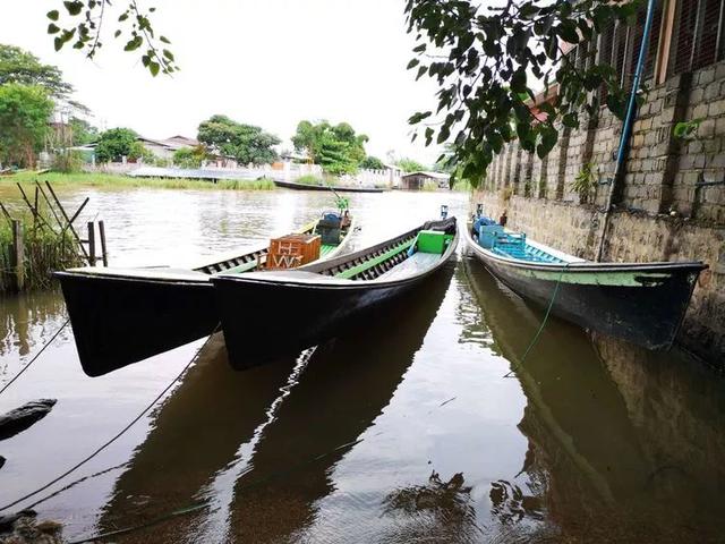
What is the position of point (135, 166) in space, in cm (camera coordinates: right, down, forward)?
(-1846, -861, 4062)

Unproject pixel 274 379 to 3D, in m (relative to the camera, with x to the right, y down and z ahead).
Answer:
(-0.84, 1.03, 4.80)

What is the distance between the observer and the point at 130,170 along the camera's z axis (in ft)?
132

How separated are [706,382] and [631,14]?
444cm

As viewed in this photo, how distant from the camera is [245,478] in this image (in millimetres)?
3225

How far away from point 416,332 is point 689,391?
3100 mm

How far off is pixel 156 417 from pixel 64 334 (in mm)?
2557

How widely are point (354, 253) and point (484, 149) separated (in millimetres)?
5820

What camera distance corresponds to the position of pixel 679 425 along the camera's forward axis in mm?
4176

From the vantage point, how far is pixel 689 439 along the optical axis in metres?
3.94

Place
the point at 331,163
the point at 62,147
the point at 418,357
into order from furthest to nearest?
the point at 331,163 > the point at 62,147 > the point at 418,357

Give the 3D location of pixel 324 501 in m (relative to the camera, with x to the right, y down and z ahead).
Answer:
(-0.23, 1.39, 3.03)

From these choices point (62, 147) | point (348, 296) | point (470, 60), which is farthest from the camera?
point (62, 147)

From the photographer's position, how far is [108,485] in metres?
3.10

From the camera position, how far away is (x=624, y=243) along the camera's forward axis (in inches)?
292

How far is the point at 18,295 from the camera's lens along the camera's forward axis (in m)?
7.12

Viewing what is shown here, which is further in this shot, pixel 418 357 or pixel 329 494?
pixel 418 357

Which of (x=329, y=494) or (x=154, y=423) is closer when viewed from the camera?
(x=329, y=494)

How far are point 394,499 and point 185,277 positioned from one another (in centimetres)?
247

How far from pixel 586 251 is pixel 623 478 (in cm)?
618

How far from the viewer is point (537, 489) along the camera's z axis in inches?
128

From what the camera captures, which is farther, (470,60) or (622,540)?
(622,540)

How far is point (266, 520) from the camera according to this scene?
2826 millimetres
